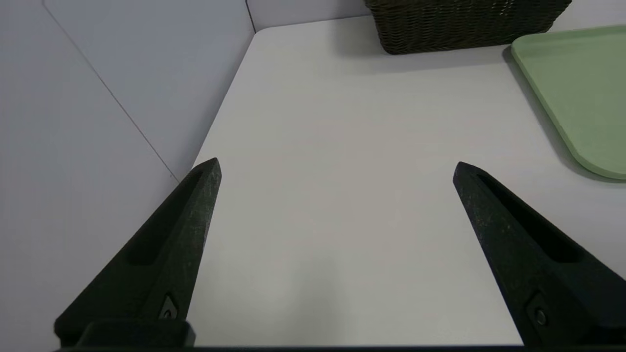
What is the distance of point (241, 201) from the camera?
34.9cm

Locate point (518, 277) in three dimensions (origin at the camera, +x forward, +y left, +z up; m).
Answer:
(0.084, -0.055, -0.027)

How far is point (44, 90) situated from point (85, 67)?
0.152ft

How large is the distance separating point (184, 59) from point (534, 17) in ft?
1.555

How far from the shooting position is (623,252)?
24.6 cm

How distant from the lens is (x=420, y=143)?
14.16 inches

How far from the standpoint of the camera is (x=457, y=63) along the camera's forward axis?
0.451 meters

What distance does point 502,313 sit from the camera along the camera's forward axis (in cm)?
23.3

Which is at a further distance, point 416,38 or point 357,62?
point 357,62

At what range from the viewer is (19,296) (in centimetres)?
23.0

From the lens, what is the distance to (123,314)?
0.202ft

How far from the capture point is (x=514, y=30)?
439mm

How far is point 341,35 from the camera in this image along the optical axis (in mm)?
566

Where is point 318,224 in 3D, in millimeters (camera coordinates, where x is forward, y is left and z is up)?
(312, -6, -45)

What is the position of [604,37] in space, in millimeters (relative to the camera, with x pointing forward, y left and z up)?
(426, -398, 192)

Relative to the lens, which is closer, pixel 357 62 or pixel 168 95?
pixel 168 95

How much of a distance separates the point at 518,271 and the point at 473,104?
356 millimetres

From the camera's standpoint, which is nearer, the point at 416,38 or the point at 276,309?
the point at 276,309

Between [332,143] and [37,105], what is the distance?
0.908ft

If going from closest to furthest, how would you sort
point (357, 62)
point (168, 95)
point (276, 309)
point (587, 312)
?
point (587, 312), point (276, 309), point (168, 95), point (357, 62)

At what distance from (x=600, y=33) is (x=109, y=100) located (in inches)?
24.26

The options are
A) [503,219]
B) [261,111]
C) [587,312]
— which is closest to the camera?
[587,312]

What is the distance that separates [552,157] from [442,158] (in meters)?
0.106
